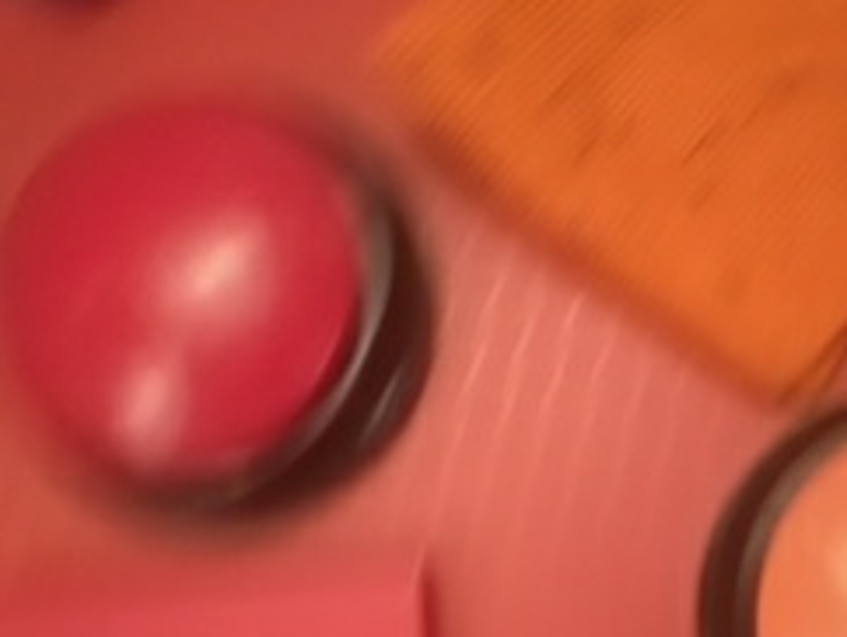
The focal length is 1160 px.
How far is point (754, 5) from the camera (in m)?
0.227
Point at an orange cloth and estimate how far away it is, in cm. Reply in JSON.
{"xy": [733, 61], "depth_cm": 22.6}
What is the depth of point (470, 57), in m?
0.217
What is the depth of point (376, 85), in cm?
25.1
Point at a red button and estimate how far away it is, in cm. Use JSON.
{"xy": [180, 264], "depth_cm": 20.9}
